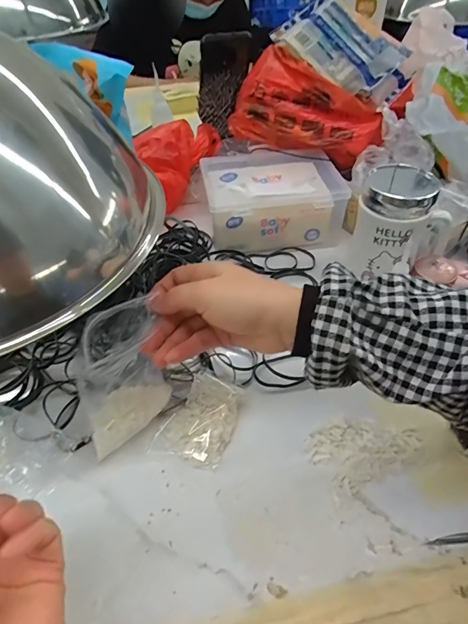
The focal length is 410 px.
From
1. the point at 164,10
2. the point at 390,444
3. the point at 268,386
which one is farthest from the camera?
the point at 164,10

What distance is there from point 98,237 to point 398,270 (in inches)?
11.71

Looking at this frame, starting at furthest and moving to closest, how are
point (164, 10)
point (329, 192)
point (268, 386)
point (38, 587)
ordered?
1. point (164, 10)
2. point (329, 192)
3. point (268, 386)
4. point (38, 587)

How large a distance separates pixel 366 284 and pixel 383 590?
8.56 inches

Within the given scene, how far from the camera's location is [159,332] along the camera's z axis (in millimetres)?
327

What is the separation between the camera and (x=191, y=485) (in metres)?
0.348

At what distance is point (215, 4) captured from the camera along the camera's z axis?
1.086 m

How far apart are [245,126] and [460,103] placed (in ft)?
0.974

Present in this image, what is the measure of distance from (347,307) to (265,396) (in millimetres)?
175

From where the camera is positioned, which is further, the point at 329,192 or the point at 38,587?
the point at 329,192

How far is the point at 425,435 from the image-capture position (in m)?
0.372

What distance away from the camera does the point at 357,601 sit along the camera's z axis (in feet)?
0.937

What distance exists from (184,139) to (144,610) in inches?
22.25

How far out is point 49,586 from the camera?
21.9 cm

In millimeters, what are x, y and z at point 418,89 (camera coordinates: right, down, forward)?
(249, -301, 556)

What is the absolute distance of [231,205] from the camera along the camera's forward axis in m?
0.503

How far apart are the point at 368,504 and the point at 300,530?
0.198ft

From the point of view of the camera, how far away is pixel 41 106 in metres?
0.276

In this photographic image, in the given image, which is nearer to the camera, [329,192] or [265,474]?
[265,474]

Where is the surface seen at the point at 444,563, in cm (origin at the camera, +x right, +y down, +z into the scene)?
(15.6, 18.7, 30.5)

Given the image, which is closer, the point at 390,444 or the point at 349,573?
the point at 349,573

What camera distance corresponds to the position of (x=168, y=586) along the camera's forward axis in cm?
29.9

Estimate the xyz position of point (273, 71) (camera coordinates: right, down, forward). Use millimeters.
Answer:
(54, -331, 567)
